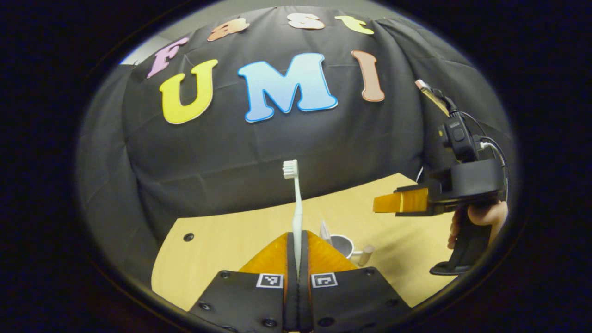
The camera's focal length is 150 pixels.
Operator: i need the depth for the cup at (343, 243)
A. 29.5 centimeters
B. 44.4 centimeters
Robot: A
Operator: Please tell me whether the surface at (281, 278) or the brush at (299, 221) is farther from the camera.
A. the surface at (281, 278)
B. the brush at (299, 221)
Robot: B
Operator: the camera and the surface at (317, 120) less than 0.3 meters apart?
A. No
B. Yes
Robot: A
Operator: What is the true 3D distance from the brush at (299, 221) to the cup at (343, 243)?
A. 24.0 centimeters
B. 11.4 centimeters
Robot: A
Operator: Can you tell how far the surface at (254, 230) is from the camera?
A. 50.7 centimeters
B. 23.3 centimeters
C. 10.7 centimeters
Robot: A
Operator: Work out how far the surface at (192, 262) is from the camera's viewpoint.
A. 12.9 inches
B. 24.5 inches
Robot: A
